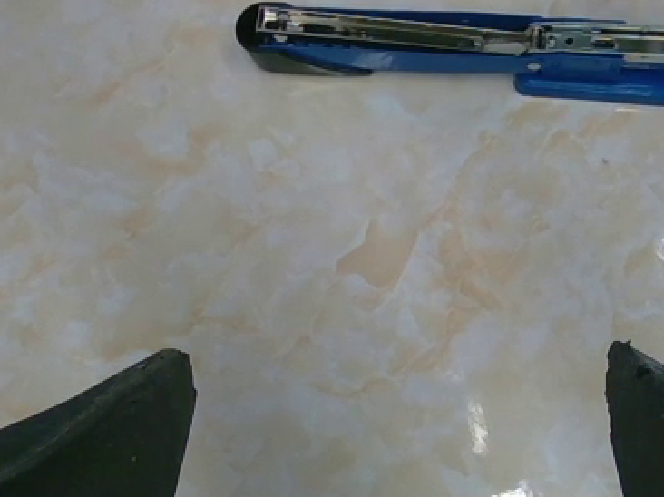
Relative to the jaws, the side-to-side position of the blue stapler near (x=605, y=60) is 9.6 centimeters right.
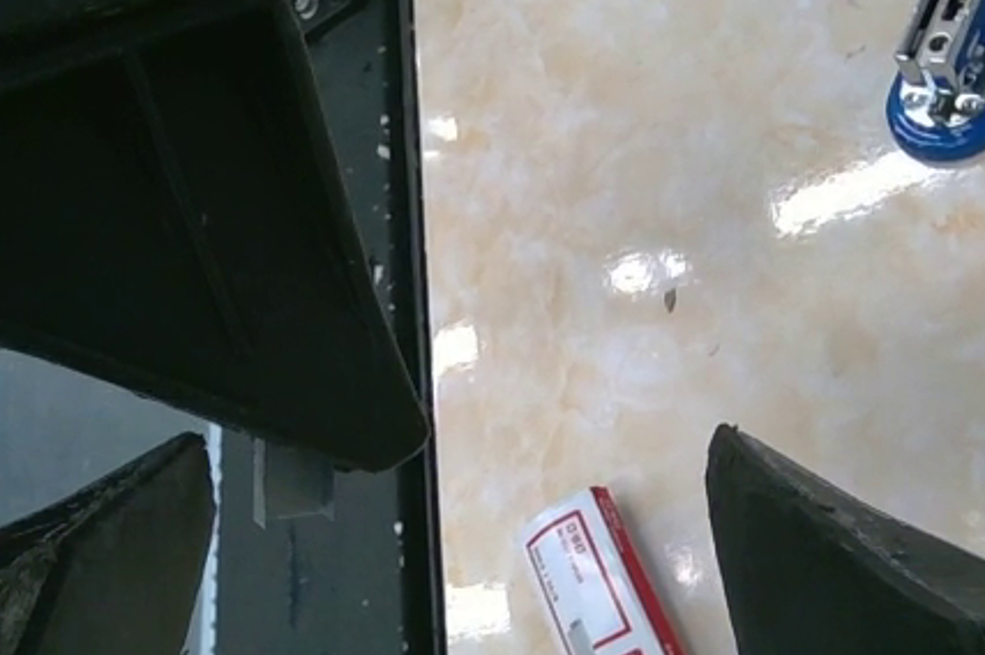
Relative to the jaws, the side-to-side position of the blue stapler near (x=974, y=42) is 14.4 centimeters right.
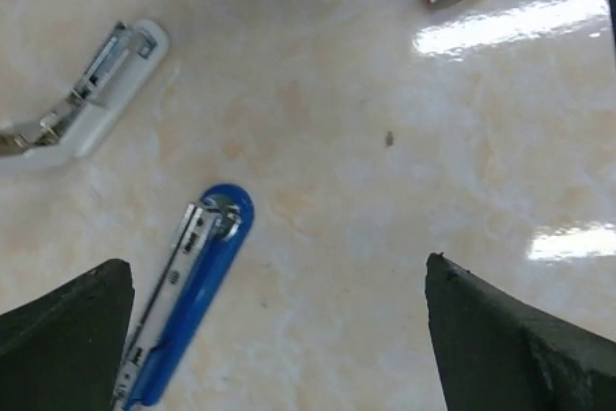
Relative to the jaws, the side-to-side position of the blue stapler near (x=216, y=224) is 3.5 centimeters left.
